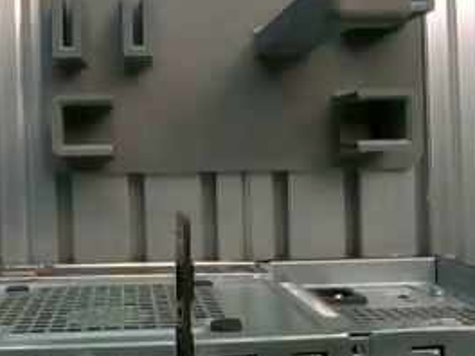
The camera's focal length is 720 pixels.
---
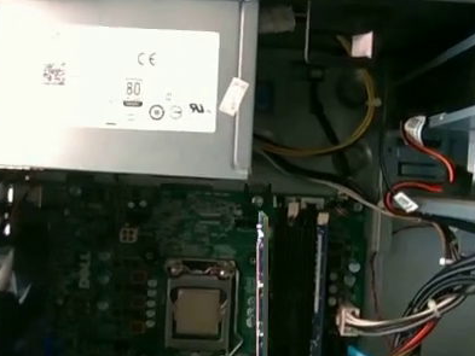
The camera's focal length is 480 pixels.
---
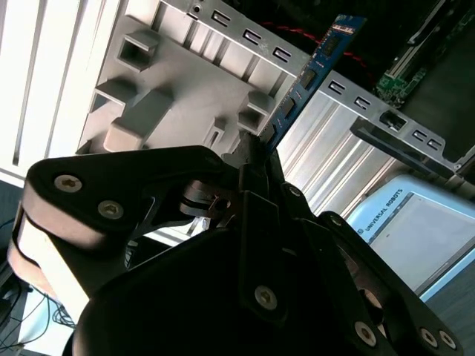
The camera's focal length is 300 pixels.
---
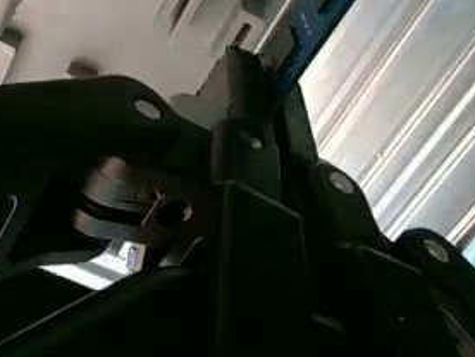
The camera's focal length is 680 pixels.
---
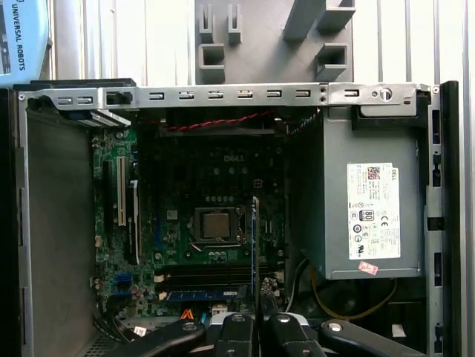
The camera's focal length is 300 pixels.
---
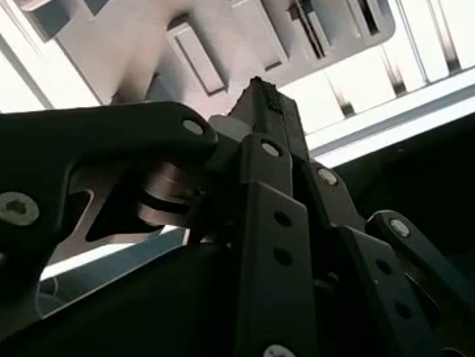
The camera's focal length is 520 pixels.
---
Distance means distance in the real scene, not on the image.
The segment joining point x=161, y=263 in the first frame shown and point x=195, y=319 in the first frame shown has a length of 0.128 m.
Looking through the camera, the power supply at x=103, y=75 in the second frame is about 0.204 m away.
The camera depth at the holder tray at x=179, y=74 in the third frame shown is 0.355 m.
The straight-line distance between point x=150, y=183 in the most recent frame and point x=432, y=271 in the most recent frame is 0.062 m.
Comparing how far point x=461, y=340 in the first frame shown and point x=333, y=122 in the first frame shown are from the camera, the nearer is point x=461, y=340 in the first frame shown.
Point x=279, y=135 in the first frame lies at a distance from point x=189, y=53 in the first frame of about 0.066 m.
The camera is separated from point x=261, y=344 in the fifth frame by 0.123 m.
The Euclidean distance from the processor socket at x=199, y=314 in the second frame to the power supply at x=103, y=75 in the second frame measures 0.198 m.
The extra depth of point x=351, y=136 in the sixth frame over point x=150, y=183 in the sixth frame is 0.283 m.
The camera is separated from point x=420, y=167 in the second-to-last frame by 0.236 m.
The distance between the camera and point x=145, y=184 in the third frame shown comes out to 0.093 m.
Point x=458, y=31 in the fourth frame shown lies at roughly 0.382 m from the camera.
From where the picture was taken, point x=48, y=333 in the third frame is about 1.793 m away.
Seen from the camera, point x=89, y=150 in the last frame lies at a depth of 0.096 m.
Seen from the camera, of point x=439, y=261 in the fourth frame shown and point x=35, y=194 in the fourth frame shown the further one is point x=439, y=261 in the fourth frame shown.
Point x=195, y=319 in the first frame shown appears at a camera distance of 0.253 m.
